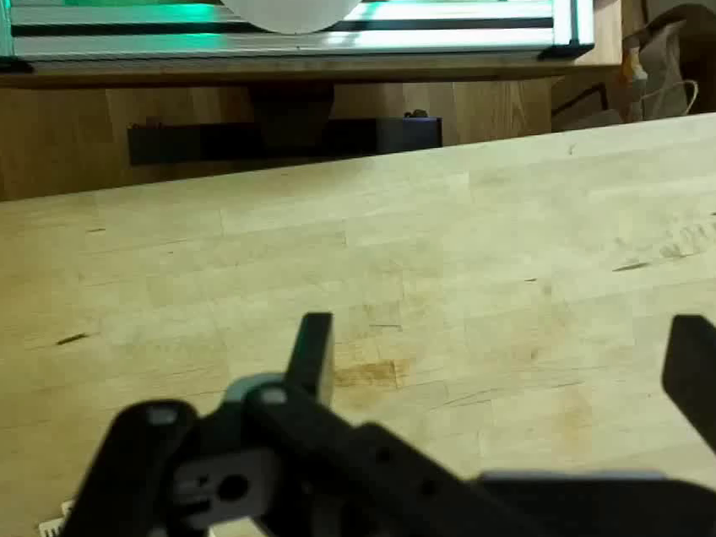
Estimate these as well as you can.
1. For this image, is the camera closer to the spot at (462,283) or not, when compared with the spot at (656,483)? (Y/N)
N
2. I want to know how far the spot at (105,148) is from the spot at (656,483).
~50.6 inches
3. Tell me the distance from the viewpoint to the spot at (105,148).
~48.5 inches
4. Give the depth of the spot at (181,413) relative to the camera.
~4.3 inches
5. From this vantage point, how far off is the spot at (147,238)?
~18.4 inches
6. what depth is the spot at (437,433) at
~19.7 inches
7. depth from camera for the spot at (191,204)
~18.5 inches
8. Tell me the distance between the spot at (181,413) and the spot at (462,283).
~15.8 inches
